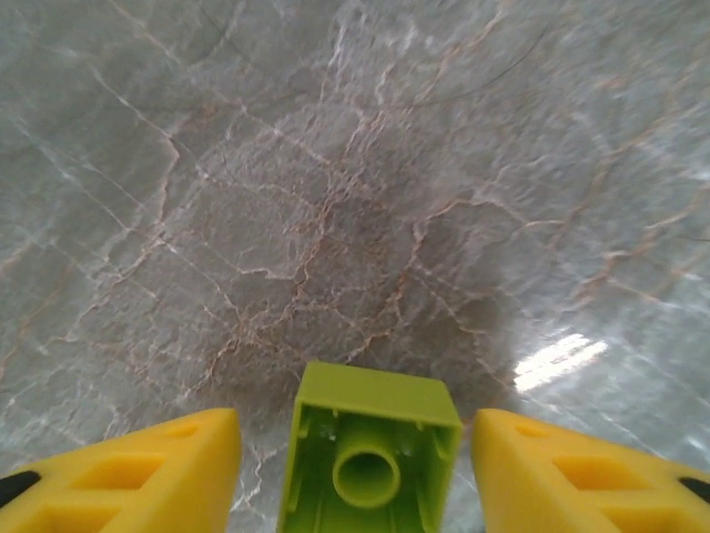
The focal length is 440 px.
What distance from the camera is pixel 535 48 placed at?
0.300 ft

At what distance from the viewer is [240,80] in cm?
9.4

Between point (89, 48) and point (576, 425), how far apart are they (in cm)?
14.2

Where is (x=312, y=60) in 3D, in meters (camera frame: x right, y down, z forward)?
(-0.008, -0.044, 0.093)

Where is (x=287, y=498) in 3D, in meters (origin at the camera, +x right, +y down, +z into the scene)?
(-0.012, 0.045, 0.085)

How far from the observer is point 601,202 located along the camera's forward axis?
96 millimetres

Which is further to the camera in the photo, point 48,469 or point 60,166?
point 60,166

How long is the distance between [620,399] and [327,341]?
0.07m

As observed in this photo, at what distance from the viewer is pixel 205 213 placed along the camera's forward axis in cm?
9.9

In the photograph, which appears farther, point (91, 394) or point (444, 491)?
point (91, 394)

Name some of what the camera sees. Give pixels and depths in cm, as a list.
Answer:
- small lime green lego [372, 455]: 9.2 cm

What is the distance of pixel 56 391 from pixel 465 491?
0.346 feet

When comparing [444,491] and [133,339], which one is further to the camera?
[133,339]

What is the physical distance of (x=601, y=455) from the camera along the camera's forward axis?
2.76 inches

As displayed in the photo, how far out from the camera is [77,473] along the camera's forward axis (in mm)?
64

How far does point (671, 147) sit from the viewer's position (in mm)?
94

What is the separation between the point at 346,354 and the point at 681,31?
0.327ft

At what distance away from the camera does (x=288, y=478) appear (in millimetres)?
84
